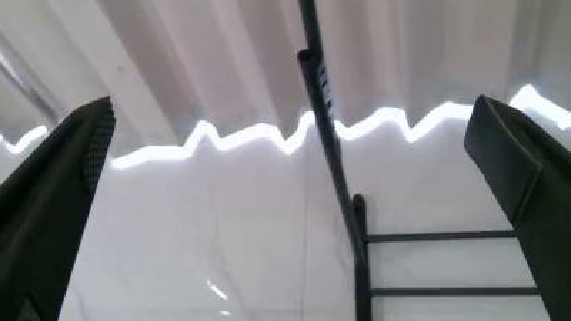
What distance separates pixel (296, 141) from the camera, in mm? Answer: 1402
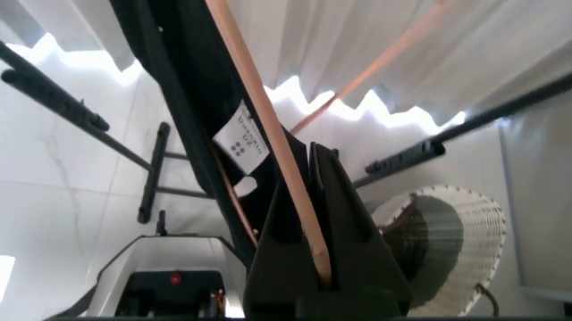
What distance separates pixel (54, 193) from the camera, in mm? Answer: 1037
